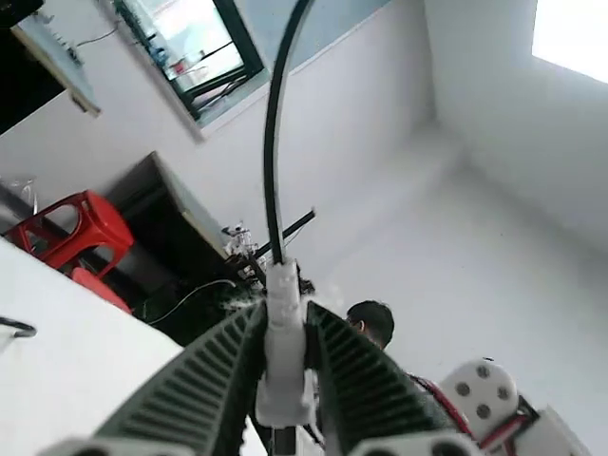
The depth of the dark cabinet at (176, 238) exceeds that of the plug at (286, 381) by 221 centimetres.
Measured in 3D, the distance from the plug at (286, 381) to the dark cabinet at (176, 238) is 232 centimetres.
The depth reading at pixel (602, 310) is 234 centimetres.
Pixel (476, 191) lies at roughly 293 centimetres from the camera.
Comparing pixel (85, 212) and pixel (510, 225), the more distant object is pixel (510, 225).
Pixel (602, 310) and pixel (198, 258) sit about 223 centimetres from each other.
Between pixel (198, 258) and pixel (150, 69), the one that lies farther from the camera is pixel (198, 258).
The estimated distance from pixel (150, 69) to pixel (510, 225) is 227 centimetres.
